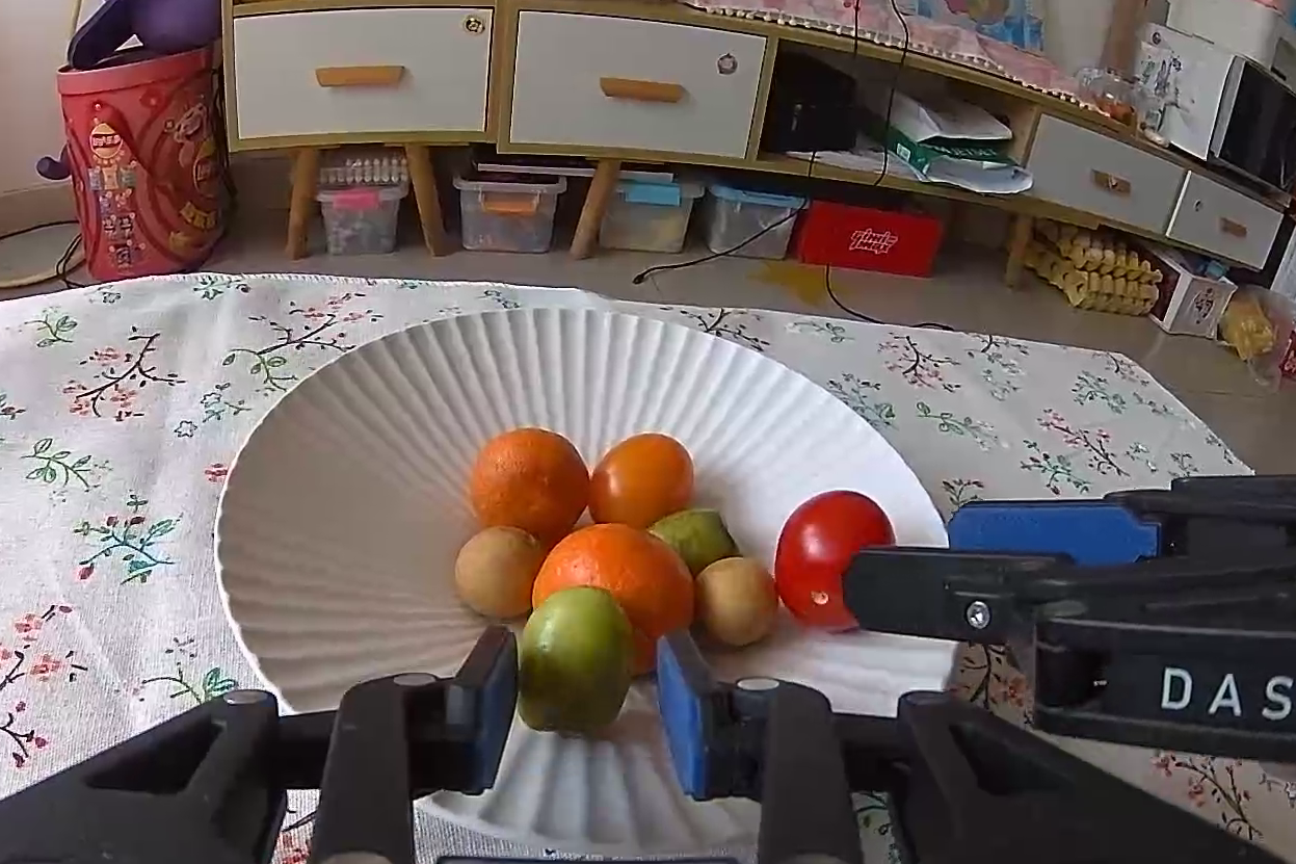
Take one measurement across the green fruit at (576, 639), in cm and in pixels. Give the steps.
Actual size ≈ 3.2 cm
Opposite edges: (575, 732), (578, 587)
Apparent size = √((578 - 575)² + (732 - 587)²) = 145 px
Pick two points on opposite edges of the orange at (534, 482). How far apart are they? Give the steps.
Actual size ≈ 3.5 cm
Opposite edges: (473, 466), (586, 497)
Apparent size = √((586 - 473)² + (497 - 466)²) = 117 px
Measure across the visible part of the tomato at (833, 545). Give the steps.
Actual size ≈ 3.6 cm
Opposite edges: (801, 620), (857, 492)
Apparent size = √((857 - 801)² + (620 - 492)²) = 140 px
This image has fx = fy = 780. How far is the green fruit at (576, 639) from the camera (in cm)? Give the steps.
Depth = focal length × actual size / apparent size = 780 × 3.2 / 145 = 17.2 cm
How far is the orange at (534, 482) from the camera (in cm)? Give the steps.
Depth = focal length × actual size / apparent size = 780 × 3.5 / 117 = 23.3 cm
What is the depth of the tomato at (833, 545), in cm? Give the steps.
Depth = focal length × actual size / apparent size = 780 × 3.6 / 140 = 20.1 cm
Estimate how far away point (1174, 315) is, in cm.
138.1
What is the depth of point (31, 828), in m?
0.055
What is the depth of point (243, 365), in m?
0.309
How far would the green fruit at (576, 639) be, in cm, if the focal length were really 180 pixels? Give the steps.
Depth = focal length × actual size / apparent size = 180 × 3.2 / 145 = 4.0 cm
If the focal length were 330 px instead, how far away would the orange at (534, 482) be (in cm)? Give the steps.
Depth = focal length × actual size / apparent size = 330 × 3.5 / 117 = 9.9 cm
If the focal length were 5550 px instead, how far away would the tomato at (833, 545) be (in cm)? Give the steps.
Depth = focal length × actual size / apparent size = 5550 × 3.6 / 140 = 142.7 cm
